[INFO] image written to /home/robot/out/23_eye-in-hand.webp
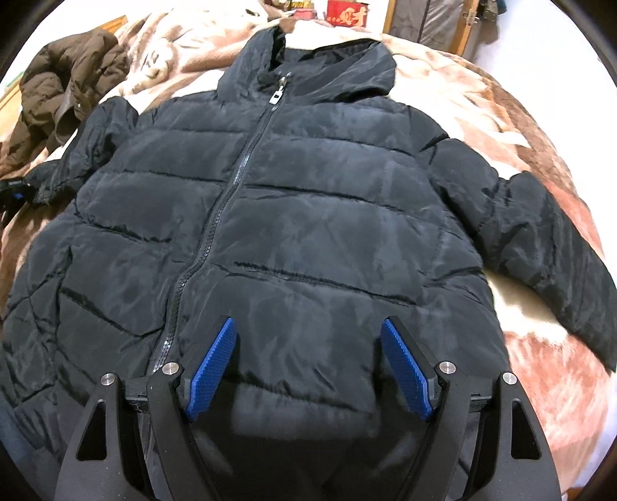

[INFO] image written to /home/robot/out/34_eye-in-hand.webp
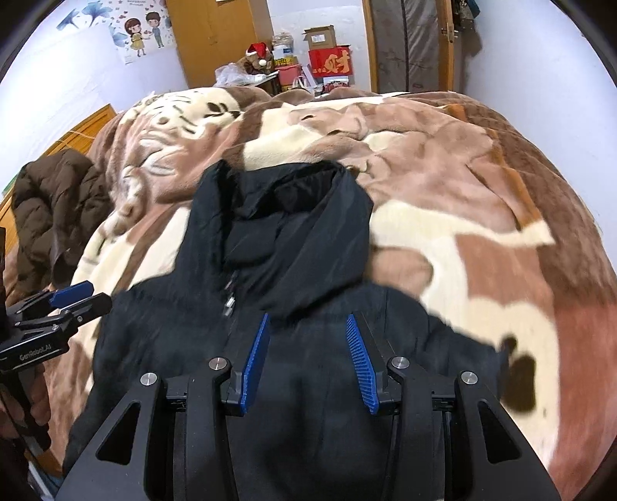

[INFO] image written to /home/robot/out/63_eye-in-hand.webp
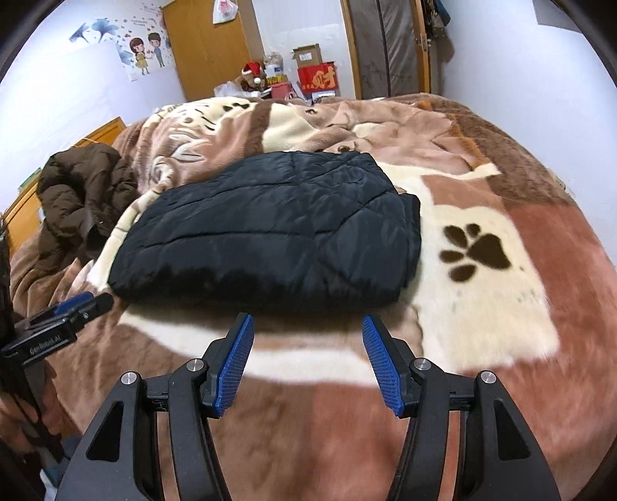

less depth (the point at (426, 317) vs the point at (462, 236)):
the point at (426, 317)
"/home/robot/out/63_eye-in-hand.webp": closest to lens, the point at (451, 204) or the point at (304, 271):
the point at (304, 271)
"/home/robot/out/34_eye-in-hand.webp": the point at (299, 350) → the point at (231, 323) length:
9.7 cm
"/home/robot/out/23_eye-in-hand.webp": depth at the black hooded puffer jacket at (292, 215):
18.1 cm
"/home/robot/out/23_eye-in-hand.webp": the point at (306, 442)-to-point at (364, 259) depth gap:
6.0 cm
